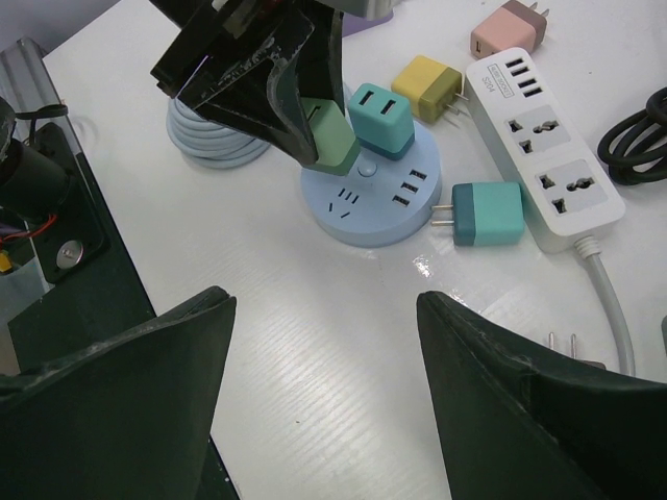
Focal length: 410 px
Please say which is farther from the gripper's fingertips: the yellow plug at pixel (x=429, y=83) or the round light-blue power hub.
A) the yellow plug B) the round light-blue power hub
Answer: A) the yellow plug
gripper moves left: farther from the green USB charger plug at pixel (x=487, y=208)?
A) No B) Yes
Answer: B) Yes
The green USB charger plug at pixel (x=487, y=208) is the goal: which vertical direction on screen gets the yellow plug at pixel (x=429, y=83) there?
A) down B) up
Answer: A) down
